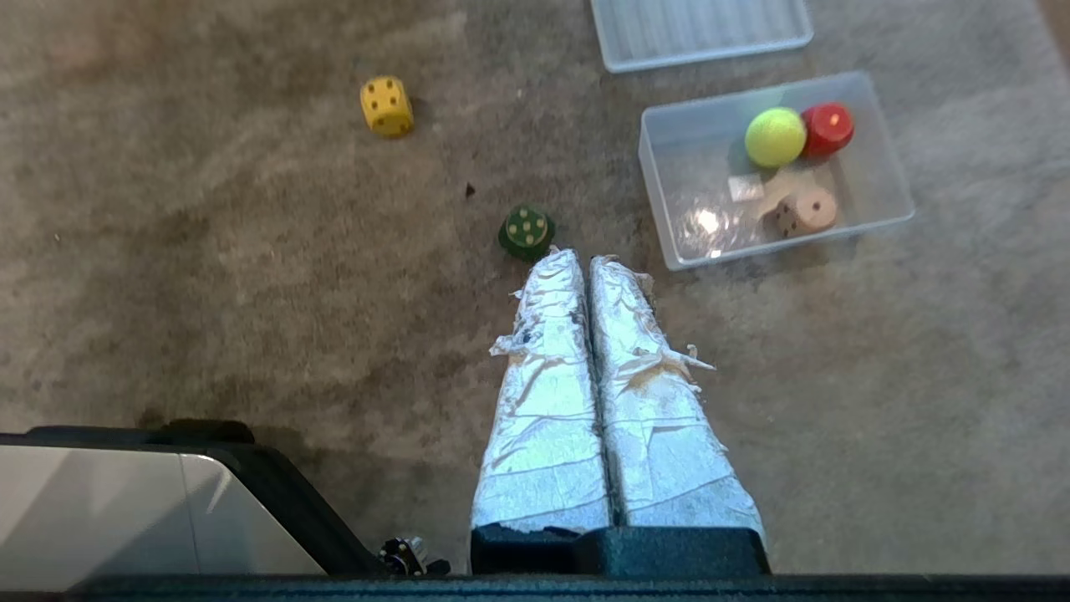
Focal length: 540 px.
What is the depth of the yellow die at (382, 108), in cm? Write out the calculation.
Actual size ~ 5.3 cm
Edges: (365, 114), (408, 100)
Size in the image = sqrt((408 - 365)**2 + (114 - 100)**2) = 45 px
Depth = focal length * actual size / size in the image = 540 * 5.3 / 45 = 63.6 cm
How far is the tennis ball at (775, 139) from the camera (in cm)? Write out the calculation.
Actual size ~ 6.4 cm
Edges: (766, 111), (784, 164)
Size in the image = sqrt((784 - 766)**2 + (164 - 111)**2) = 56 px
Depth = focal length * actual size / size in the image = 540 * 6.4 / 56 = 61.7 cm
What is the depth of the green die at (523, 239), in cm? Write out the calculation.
Actual size ~ 5.5 cm
Edges: (515, 256), (538, 211)
Size in the image = sqrt((538 - 515)**2 + (256 - 211)**2) = 51 px
Depth = focal length * actual size / size in the image = 540 * 5.5 / 51 = 58.2 cm
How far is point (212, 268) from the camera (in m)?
0.636
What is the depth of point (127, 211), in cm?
64.8
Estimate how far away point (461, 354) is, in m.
0.620
